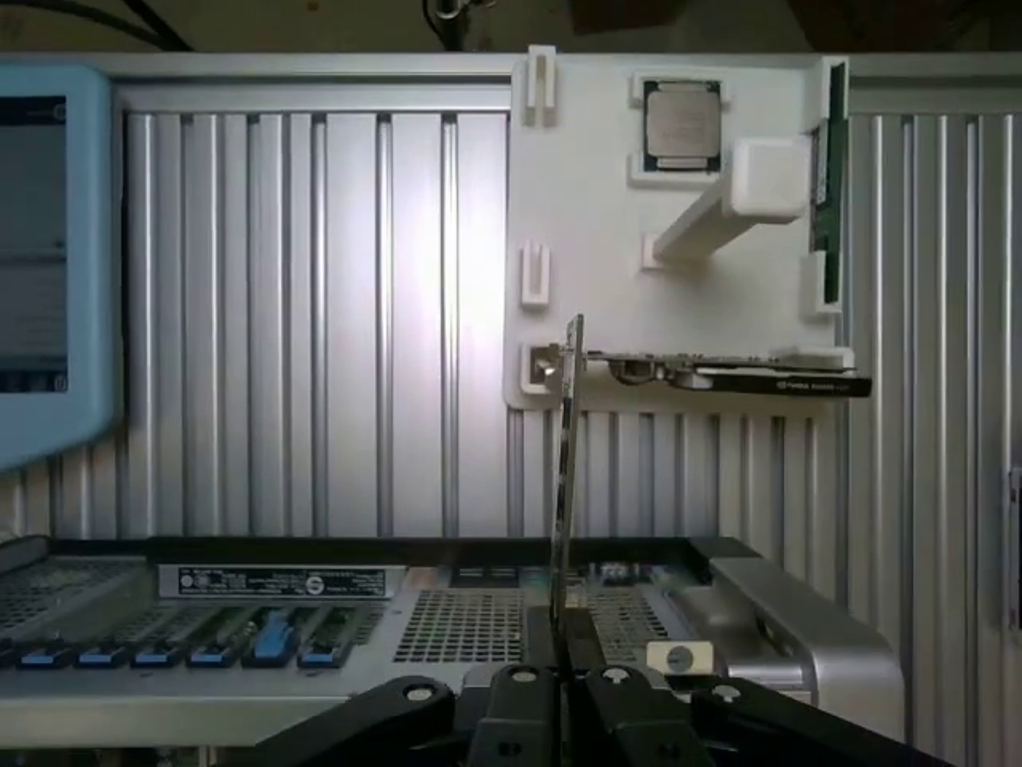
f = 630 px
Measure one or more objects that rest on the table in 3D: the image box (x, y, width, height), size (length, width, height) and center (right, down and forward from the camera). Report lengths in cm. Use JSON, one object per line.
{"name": "white plastic fixture", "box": [644, 136, 167, 132], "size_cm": [3.2, 3.0, 15.0], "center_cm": [9.2, -7.4, 30.4]}
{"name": "white plastic fixture", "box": [800, 251, 42, 70], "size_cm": [3.7, 1.5, 3.1], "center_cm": [17.5, -5.6, 36.5]}
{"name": "white plastic fixture", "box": [522, 45, 35, 81], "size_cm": [3.6, 1.8, 3.2], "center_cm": [1.7, -16.9, 36.4]}

